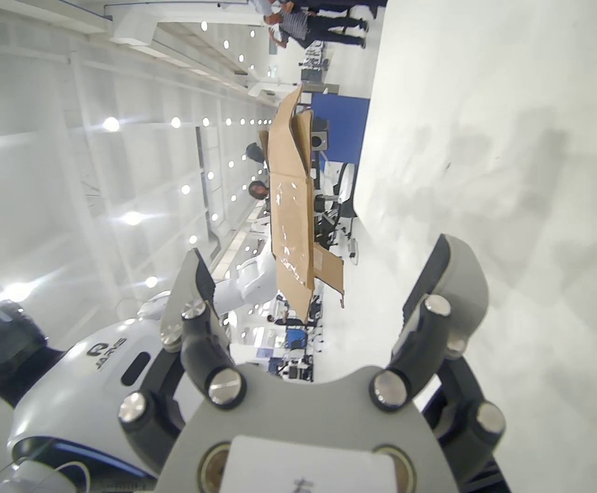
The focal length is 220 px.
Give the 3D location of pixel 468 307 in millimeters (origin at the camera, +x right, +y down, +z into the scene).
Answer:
(54, 23, 74)

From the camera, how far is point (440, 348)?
0.212ft

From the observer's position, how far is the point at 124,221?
4.267m

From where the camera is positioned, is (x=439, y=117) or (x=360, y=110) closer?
(x=439, y=117)

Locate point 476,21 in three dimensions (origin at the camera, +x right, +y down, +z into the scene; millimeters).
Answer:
(203, -257, 249)

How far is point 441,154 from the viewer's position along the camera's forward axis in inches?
12.02

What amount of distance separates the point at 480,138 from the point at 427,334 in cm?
26.5

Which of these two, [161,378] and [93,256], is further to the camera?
[93,256]

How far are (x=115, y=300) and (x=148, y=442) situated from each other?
225.89 inches

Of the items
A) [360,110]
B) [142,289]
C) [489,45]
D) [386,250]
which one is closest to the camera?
[489,45]

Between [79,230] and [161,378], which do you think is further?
[79,230]

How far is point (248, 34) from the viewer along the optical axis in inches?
226.21

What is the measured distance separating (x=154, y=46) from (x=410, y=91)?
5667mm

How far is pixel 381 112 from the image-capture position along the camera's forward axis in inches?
22.79

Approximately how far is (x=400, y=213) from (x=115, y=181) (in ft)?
17.463

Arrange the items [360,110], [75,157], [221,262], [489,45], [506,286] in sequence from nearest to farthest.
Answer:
[506,286]
[489,45]
[360,110]
[75,157]
[221,262]

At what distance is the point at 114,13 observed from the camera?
3.234 meters

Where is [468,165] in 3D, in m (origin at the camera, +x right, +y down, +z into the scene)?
(0.183, -0.080, 0.253)

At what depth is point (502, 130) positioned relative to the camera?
0.210 metres

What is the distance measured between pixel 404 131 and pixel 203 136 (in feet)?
21.279

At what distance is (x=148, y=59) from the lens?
13.923ft

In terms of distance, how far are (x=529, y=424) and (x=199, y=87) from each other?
7.170m

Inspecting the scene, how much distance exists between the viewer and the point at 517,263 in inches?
7.23
